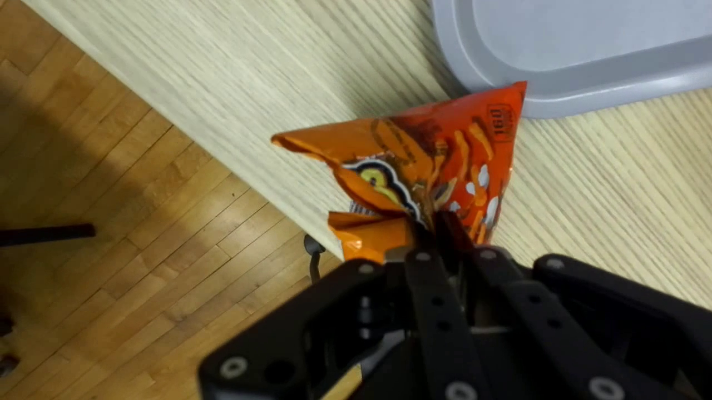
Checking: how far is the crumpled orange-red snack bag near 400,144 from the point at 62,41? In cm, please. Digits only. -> 107.0
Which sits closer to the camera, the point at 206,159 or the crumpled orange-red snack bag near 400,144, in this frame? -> crumpled orange-red snack bag near 400,144
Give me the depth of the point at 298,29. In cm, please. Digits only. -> 20.2
